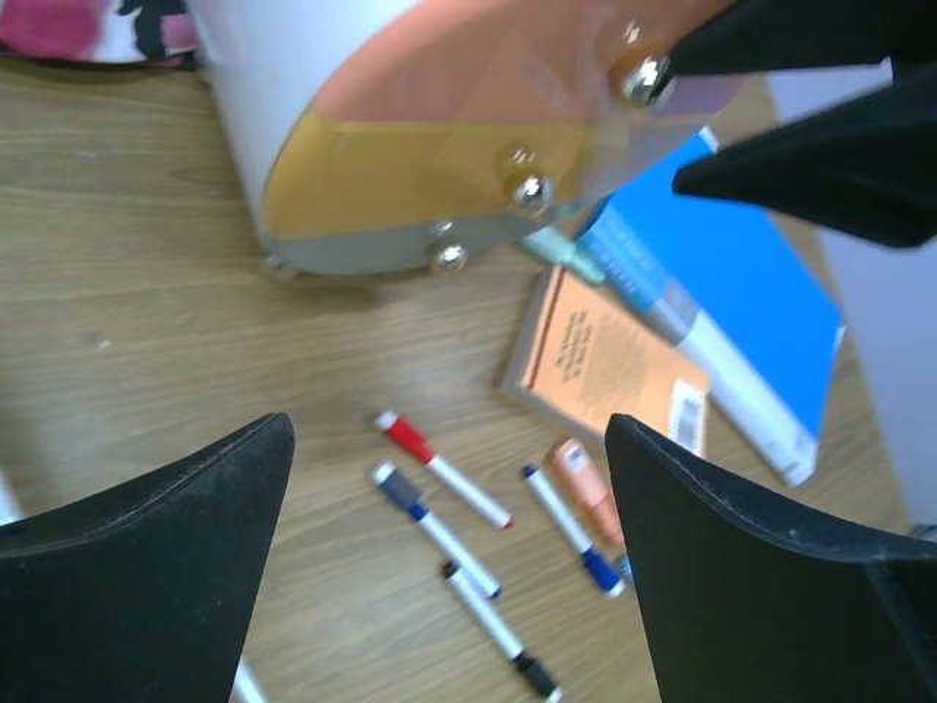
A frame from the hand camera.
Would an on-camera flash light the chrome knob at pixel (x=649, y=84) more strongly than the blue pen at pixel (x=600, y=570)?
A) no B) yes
B
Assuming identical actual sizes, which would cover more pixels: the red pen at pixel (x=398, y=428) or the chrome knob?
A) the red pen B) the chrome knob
B
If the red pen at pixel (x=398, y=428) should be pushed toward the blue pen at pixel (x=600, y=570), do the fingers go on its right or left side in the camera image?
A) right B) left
B
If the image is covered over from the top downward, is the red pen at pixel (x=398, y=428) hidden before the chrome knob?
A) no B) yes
A
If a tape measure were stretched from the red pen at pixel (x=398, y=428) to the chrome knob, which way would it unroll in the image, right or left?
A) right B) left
A
